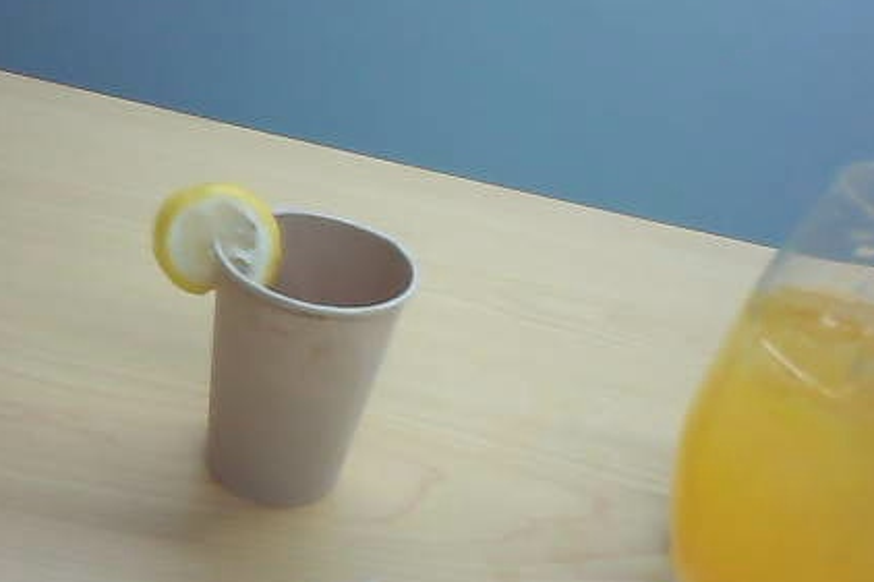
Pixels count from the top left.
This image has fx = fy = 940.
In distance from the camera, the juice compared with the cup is closer.
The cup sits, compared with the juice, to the left in the photo.
